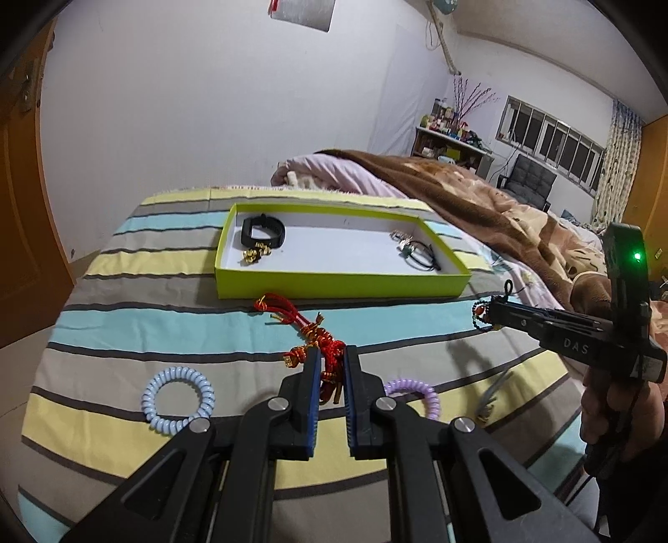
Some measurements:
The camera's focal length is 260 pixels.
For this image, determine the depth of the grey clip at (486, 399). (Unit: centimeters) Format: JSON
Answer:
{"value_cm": 18.0}
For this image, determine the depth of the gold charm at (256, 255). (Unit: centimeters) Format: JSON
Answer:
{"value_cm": 26.6}
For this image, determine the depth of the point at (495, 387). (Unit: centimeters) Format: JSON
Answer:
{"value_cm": 19.3}
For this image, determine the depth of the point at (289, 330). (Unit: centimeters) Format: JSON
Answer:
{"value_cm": 21.2}
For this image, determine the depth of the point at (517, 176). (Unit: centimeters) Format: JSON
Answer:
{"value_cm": 177.3}
